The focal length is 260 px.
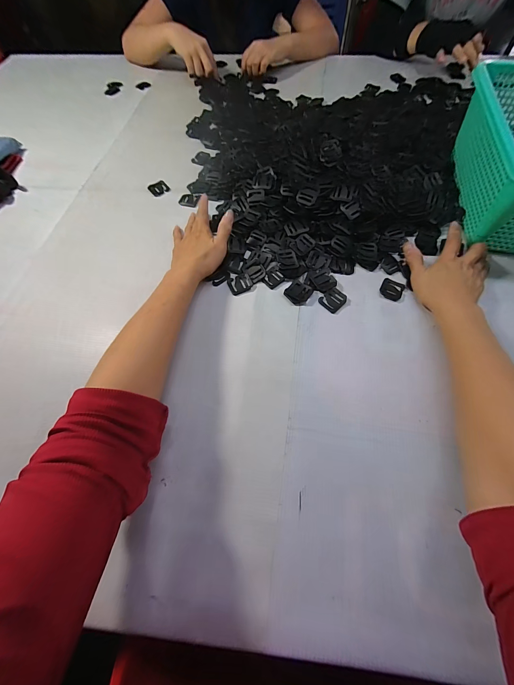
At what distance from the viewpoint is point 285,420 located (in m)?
0.305

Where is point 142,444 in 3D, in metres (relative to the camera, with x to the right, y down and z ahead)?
(-0.101, 0.090, 0.232)

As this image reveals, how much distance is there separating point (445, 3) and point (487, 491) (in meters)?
1.234

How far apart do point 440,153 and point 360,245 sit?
0.841 feet

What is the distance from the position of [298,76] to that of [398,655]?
41.76 inches

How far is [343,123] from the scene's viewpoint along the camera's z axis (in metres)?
0.488

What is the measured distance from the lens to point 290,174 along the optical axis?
1.477 feet

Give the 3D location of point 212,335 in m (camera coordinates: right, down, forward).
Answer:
(-0.060, -0.010, 0.354)

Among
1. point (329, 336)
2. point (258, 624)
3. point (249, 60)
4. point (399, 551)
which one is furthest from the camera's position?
point (249, 60)

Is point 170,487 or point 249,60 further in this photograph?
point 249,60

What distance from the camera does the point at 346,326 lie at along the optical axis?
0.361 meters

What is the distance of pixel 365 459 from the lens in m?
0.291

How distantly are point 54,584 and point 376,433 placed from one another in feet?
0.971

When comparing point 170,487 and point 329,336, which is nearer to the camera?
point 170,487

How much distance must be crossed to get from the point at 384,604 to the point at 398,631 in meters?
0.017

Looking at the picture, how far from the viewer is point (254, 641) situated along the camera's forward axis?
0.720ft

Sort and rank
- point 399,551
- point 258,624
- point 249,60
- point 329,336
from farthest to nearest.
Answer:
point 249,60, point 329,336, point 399,551, point 258,624

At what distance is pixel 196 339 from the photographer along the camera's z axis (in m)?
0.351

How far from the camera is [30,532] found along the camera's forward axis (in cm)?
15.2

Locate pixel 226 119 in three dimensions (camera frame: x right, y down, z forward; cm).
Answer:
(-6.8, -50.3, 59.2)

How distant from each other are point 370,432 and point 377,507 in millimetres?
73

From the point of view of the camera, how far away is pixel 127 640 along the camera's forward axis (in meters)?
0.270

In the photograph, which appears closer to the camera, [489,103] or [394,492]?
[394,492]
